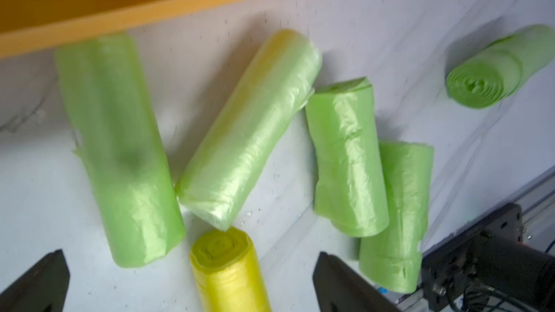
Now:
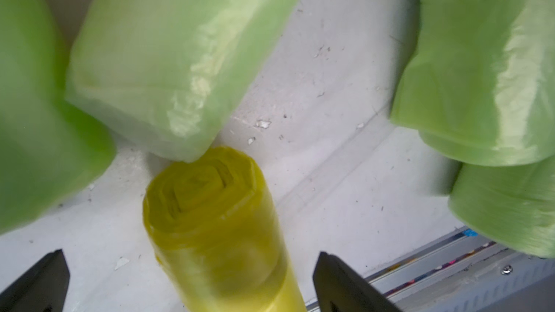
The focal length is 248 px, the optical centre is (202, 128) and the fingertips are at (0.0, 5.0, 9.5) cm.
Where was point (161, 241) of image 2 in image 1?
[205, 271]
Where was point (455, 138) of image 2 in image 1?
[342, 222]
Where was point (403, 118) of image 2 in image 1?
[319, 211]
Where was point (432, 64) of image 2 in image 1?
[325, 186]
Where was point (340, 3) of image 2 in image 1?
[281, 155]
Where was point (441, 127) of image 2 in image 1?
[335, 216]
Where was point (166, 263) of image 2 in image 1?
[205, 285]
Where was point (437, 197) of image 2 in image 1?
[352, 262]
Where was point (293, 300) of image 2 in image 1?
out of view
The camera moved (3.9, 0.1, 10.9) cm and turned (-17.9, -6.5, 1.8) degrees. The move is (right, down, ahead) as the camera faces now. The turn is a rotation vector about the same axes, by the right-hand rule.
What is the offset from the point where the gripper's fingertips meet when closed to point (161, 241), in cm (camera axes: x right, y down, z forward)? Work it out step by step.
In image 1: (205, 271)
Lens distortion: small
Without the rotation = (205, 271) rotated by (17.9, 6.5, -1.8) degrees = (234, 181)
Shift in x = 234 - 161 = 73 px
Pixels from centre = 234 - 202 = 32 px
Depth = (focal length * move right - pixels from centre * move ahead) / shift = (248 * 3.9 - 32 * 10.9) / 73 = (967.2 - 348.8) / 73 = 618.4 / 73 = 8.5 cm
Right of the camera: about -1.4 cm
Down from the camera: about 3.6 cm
From the fingertips = (right, down, depth) - fingertips = (-1.4, 3.6, 8.5) - (0.0, 5.0, 9.5) = (-1.4, -1.4, -1.0) cm
Is that point where the fingertips would close? maybe
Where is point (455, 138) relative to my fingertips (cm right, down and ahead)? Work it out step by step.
In image 1: (342, 222)
Lens distortion: small
Without the rotation = (342, 222) rotated by (17.9, 6.5, -1.8) degrees = (373, 139)
Shift in x = 373 - 455 = -82 px
Pixels from centre = 373 - 202 = 171 px
Depth = (focal length * move right - pixels from centre * move ahead) / shift = (248 * 3.9 - 171 * 10.9) / (-82) = (967.2 - 1863.9) / (-82) = -896.7 / (-82) = 10.9 cm
Right of the camera = (x - centre x) * depth / focal length = (455 - 202) * 10.9 / 248 = 11.1 cm
Down from the camera = (y - centre y) * depth / focal length = (138 - 128) * 10.9 / 248 = 0.4 cm
From the fingertips = (right, down, depth) - fingertips = (11.1, 0.4, 10.9) - (0.0, 5.0, 9.5) = (11.1, -4.6, 1.4) cm
Is that point where the fingertips would close? no
